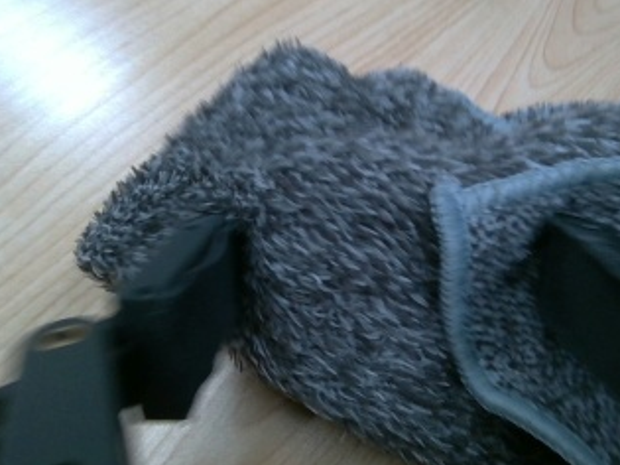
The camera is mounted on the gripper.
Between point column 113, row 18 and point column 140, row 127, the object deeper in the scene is point column 113, row 18.
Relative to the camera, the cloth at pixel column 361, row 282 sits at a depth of 89 millimetres.
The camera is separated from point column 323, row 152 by 92 millimetres.
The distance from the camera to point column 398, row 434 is 88 millimetres.
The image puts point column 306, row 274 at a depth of 90 millimetres.
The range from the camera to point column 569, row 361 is 83 millimetres.
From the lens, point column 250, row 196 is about 93 millimetres away.
